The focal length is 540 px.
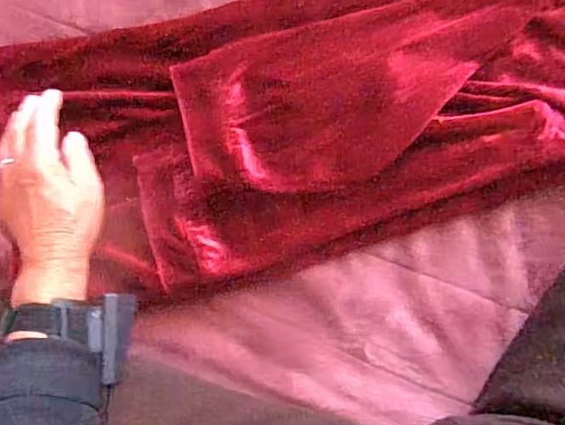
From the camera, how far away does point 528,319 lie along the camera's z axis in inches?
20.40

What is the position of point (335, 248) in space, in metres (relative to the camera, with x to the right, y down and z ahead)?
(0.050, 0.033, 0.519)

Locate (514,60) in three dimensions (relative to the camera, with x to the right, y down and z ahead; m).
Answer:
(0.211, -0.139, 0.492)

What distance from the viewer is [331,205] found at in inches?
20.05

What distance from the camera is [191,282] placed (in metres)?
0.509

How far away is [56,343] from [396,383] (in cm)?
32.0

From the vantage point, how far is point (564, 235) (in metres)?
0.508

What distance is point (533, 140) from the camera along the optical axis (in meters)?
0.486

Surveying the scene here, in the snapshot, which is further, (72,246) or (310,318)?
(310,318)

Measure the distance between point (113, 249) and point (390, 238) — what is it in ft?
0.857

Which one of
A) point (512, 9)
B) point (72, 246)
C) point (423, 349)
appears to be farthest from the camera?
point (423, 349)

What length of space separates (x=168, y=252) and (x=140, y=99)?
14.7cm

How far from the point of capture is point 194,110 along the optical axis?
0.488 metres

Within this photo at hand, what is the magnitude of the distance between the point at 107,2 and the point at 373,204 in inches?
12.82

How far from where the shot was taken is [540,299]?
1.697 ft

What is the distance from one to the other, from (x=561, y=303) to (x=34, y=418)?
44.2cm

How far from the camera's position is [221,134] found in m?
0.491

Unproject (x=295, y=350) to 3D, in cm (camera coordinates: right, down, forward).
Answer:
(1.1, 13.2, 53.4)

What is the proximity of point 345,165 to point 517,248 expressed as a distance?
0.175 m

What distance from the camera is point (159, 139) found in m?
0.498

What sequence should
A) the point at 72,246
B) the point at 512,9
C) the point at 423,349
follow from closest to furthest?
the point at 72,246 < the point at 512,9 < the point at 423,349

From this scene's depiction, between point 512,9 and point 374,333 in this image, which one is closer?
point 512,9
